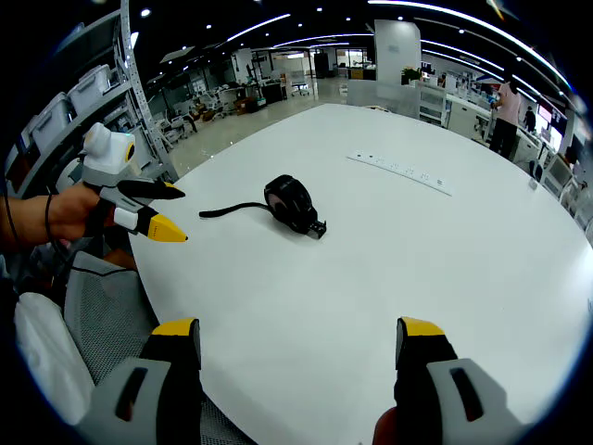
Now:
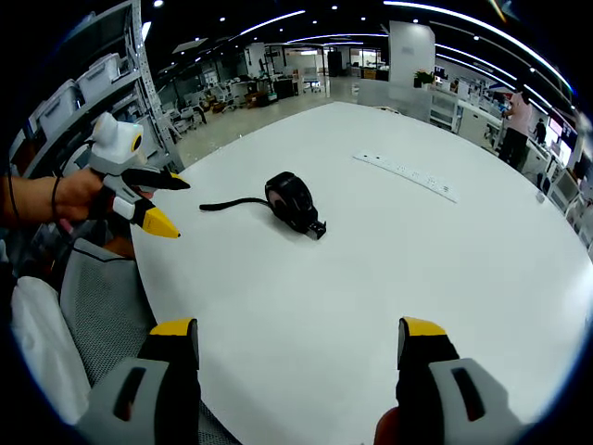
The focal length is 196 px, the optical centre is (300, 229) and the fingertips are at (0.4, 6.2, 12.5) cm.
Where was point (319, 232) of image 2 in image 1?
[320, 232]
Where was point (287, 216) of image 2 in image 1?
[288, 218]
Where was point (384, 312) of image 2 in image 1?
[383, 311]
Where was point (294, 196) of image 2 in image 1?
[294, 198]
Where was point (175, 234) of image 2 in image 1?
[183, 237]
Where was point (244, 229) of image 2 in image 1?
[244, 233]
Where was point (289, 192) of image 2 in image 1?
[289, 194]
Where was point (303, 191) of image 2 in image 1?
[302, 193]
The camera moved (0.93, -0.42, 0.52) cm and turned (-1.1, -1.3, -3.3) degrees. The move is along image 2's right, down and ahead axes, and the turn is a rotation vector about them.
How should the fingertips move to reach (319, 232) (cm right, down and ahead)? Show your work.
In image 1: (320, 232)
Lens distortion: small
Without the rotation = (320, 232) rotated by (1.1, 1.3, 3.3) degrees = (324, 230)
Parallax in x = 324 - 319 = 5 px, too small to triangulate
Estimated depth ~ 31.3 cm
Right of the camera = (x - centre x) * depth / focal length = (319 - 300) * 31.3 / 196 = 3.0 cm
Down from the camera = (y - centre y) * depth / focal length = (232 - 229) * 31.3 / 196 = 0.5 cm
From the fingertips = (right, down, depth) - fingertips = (3.0, 0.5, 31.3) - (0.4, 6.2, 12.5) = (2.6, -5.7, 18.8) cm
Would closing now pinch that exact spot? no
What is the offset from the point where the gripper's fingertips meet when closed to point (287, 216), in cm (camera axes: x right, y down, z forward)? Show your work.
In image 1: (288, 218)
Lens distortion: small
Without the rotation = (288, 218) rotated by (1.1, 1.3, 3.3) degrees = (293, 214)
Parallax in x = 293 - 287 = 6 px, too small to triangulate
Estimated depth ~ 31.9 cm
Right of the camera = (x - centre x) * depth / focal length = (287 - 300) * 31.9 / 196 = -2.1 cm
Down from the camera = (y - centre y) * depth / focal length = (216 - 229) * 31.9 / 196 = -2.1 cm
From the fingertips = (right, down, depth) - fingertips = (-2.1, -2.1, 31.9) - (0.4, 6.2, 12.5) = (-2.5, -8.3, 19.4) cm
Would closing now pinch that exact spot? no
